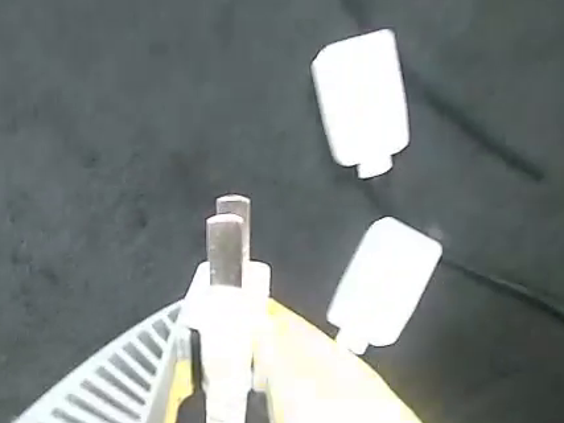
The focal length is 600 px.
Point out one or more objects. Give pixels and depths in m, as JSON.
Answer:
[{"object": "white two-prong plug", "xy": [223, 290], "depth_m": 0.119}, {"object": "black counter", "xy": [29, 111], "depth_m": 0.269}]

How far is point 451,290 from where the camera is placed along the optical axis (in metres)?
0.277

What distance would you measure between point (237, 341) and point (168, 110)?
0.575ft

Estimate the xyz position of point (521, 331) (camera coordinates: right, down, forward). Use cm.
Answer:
(10.8, 5.4, 28.0)

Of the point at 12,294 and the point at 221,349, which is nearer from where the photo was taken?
the point at 221,349

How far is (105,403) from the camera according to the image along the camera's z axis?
9.5 cm

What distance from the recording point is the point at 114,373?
103 mm

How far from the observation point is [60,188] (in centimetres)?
27.0

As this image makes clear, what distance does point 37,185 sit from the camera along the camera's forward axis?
0.269 m

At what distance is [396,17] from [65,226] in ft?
0.580

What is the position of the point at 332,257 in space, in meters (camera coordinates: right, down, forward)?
(0.023, 0.021, 0.274)

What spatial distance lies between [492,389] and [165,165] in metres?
0.180

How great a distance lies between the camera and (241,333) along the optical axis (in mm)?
119

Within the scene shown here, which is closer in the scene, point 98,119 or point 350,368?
point 350,368

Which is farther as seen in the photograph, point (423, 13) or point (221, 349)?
point (423, 13)

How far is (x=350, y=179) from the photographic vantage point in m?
0.274

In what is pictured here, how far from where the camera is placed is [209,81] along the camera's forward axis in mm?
274

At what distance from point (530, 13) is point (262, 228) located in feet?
0.496
